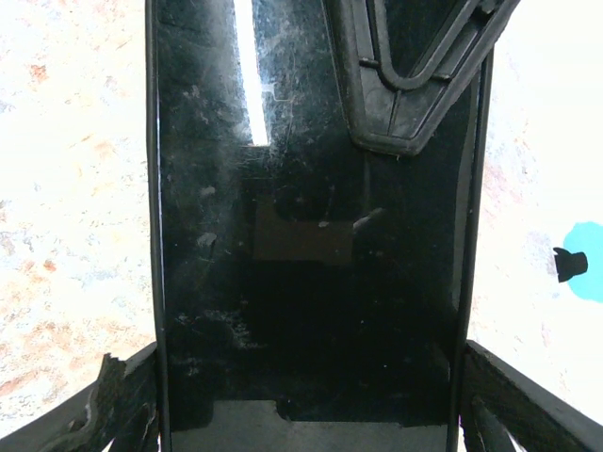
Hey, which is nearer the camera, the surface at (273, 238) or the surface at (109, 148)?
Answer: surface at (273, 238)
Depth of the surface at (188, 425) from the viewer? (in m) Just the number.
Answer: 0.090
Does the surface at (285, 208) or the surface at (528, 151) sit farther from the camera?
Answer: surface at (528, 151)
Estimate the camera's range to the surface at (513, 314). (in m) Just the number.
Answer: 0.352
What depth would a depth sensor at the camera report for the surface at (588, 330)? (in m) Just the number.
Answer: 0.404
